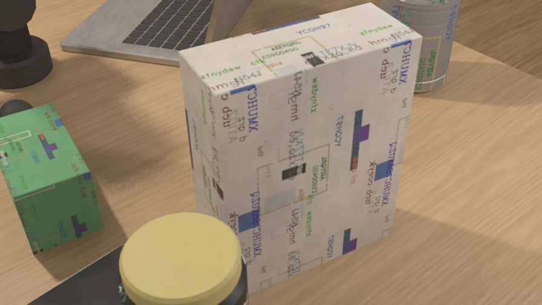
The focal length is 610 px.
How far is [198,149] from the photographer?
1.478 feet

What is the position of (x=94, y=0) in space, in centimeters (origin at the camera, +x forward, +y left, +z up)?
(95.9, 27.6, 23.7)

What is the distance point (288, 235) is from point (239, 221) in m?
0.055

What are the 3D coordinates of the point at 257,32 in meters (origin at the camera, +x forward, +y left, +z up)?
(0.441, 0.010, 0.086)

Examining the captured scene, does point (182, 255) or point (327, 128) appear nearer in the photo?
point (182, 255)

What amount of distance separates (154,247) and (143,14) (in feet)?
1.998

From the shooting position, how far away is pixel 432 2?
66.6 centimetres

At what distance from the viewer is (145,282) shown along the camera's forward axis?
0.332 metres

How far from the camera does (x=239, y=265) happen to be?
0.347 metres

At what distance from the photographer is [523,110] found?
71.4cm

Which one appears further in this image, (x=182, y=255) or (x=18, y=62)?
(x=18, y=62)

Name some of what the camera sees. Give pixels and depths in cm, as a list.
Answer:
- box (47, 178): 52.0 cm

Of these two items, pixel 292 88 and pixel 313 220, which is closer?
pixel 292 88

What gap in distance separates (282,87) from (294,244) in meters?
0.154

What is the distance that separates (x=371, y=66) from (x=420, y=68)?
1.012ft

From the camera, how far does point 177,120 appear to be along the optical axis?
0.705 m

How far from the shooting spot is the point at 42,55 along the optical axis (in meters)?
0.761

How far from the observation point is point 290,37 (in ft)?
1.427
